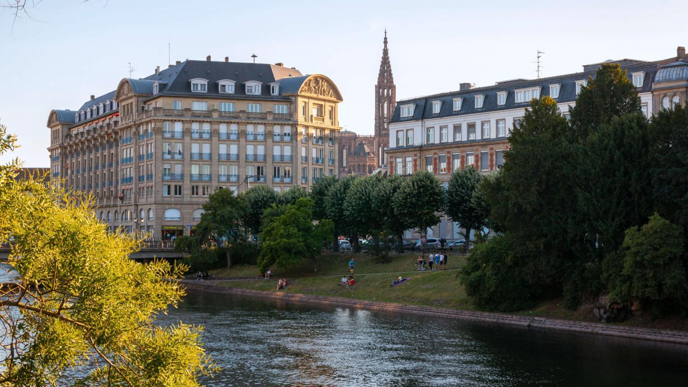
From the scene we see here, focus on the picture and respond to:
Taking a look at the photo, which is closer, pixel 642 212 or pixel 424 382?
pixel 424 382

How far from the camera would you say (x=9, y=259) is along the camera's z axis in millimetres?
22281

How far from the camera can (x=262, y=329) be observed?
65750mm

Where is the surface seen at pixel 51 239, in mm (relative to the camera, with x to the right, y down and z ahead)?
(-7769, 1224, 21875)

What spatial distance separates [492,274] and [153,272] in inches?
1971

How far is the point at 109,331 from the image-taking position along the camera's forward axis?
22.6 m

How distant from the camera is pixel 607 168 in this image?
63781mm

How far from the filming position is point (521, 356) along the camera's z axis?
173 ft

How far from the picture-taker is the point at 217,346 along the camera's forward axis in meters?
57.0

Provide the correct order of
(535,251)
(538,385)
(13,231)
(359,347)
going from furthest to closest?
1. (535,251)
2. (359,347)
3. (538,385)
4. (13,231)

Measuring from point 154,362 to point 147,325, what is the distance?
236 centimetres

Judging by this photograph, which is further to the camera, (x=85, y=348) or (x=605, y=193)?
(x=605, y=193)

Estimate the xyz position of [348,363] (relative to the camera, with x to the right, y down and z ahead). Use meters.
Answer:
(0.28, 10.52, 51.03)

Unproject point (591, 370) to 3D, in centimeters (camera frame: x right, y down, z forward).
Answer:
(1430, 1025, 4756)

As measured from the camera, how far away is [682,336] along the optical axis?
188 ft

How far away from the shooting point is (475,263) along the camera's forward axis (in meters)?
74.0

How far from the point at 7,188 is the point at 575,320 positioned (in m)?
52.9

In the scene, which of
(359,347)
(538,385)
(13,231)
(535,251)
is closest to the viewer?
(13,231)

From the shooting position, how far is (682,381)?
44.6 m

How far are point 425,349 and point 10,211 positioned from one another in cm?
3835

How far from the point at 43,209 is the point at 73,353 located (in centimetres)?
397

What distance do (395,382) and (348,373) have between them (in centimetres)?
358
